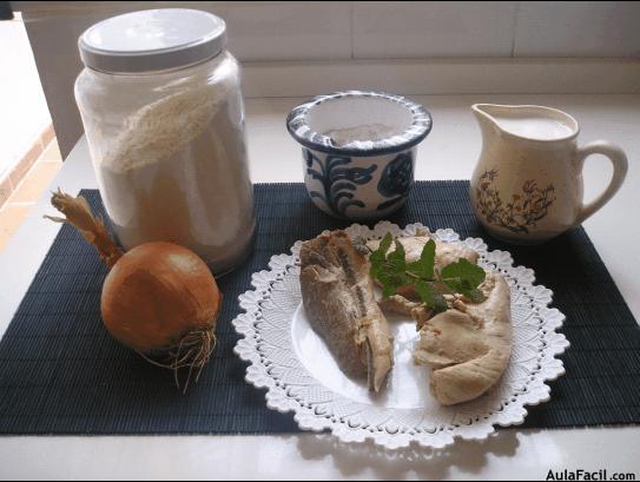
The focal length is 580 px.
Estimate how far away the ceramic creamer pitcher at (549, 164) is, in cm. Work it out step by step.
Edge pixels: (473, 172), (627, 172)
Physical size ≈ 16.4 cm
Size in the image = 627 - 473 = 154 px
Distance = focal length * physical size / size in the image = 580 * 16.4 / 154 = 61.8 cm
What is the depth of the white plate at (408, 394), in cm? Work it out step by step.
Edge pixels: (235, 346), (568, 346)
Physical size ≈ 28.1 cm
Size in the image = 568 - 235 = 333 px
Distance = focal length * physical size / size in the image = 580 * 28.1 / 333 = 48.9 cm
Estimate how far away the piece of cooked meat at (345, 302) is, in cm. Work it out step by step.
Edge pixels: (325, 231), (376, 394)
Physical size ≈ 15.7 cm
Size in the image = sqrt((376 - 325)^2 + (394 - 231)^2) = 171 px
Distance = focal length * physical size / size in the image = 580 * 15.7 / 171 = 53.3 cm
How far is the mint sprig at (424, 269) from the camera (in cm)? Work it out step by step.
Edge pixels: (369, 258), (481, 292)
Physical size ≈ 10.9 cm
Size in the image = sqrt((481 - 369)^2 + (292 - 258)^2) = 117 px
Distance = focal length * physical size / size in the image = 580 * 10.9 / 117 = 54.0 cm
